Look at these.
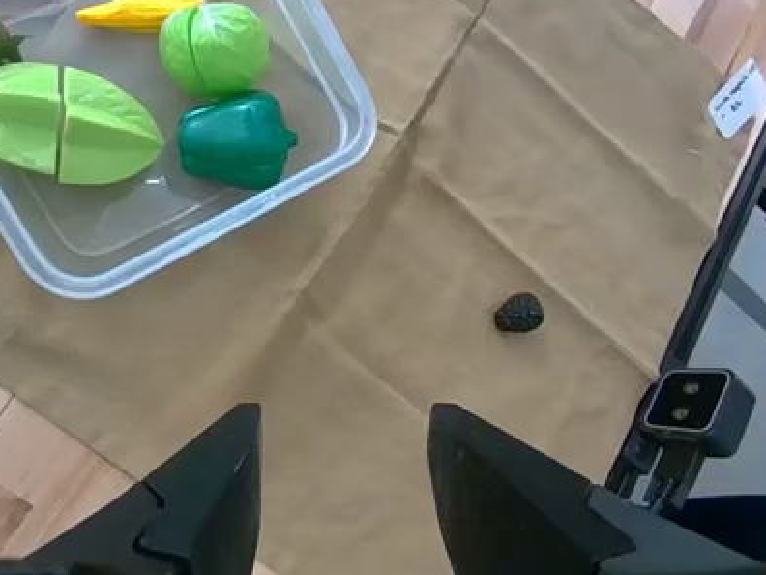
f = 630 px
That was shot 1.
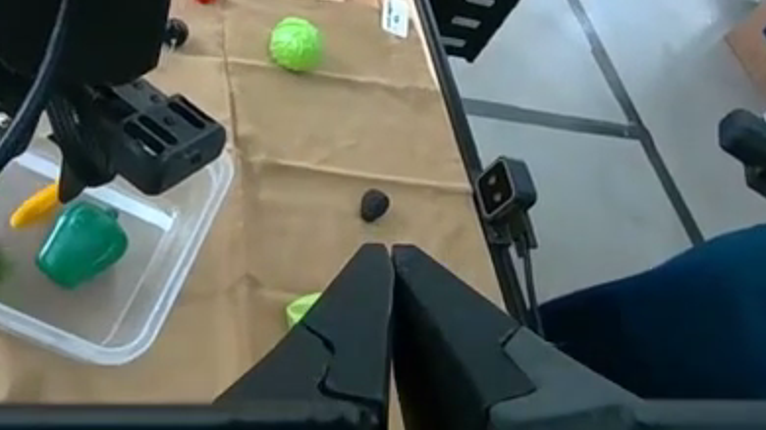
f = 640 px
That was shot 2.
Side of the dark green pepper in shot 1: left.
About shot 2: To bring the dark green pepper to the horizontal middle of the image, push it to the right.
